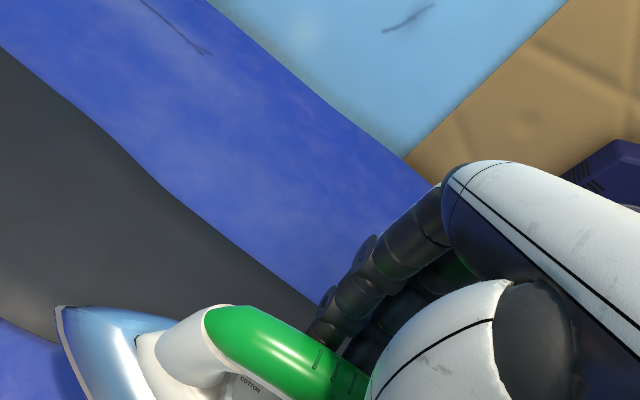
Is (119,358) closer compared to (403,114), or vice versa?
(119,358)

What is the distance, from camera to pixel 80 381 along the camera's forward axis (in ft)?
0.845

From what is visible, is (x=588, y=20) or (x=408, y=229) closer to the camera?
(x=408, y=229)

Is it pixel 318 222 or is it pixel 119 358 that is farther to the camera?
pixel 318 222

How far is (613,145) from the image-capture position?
2.014ft

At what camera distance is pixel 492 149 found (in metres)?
0.707

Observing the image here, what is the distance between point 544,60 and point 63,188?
603mm

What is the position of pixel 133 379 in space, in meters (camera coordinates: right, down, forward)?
(-0.104, 0.100, 0.248)

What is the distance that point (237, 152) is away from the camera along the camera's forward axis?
0.547 meters

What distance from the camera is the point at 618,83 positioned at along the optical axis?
1.956ft

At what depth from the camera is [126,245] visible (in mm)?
396

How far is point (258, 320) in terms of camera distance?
0.210 meters

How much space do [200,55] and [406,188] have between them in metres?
0.359

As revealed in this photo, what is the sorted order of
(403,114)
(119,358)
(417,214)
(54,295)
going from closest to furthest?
(417,214) → (119,358) → (54,295) → (403,114)

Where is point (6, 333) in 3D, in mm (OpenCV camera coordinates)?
(-225, 96, 321)

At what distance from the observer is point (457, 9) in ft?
2.043

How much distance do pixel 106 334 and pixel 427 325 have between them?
214mm

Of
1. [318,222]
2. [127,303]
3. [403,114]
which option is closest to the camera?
[127,303]

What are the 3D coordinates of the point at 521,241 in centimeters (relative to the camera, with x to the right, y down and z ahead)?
(5.0, 1.0, 11.0)

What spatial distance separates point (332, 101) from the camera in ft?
2.542

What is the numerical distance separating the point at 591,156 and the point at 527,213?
62.9 cm

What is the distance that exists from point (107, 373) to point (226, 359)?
0.086 m

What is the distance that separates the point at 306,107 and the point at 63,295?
0.433 m
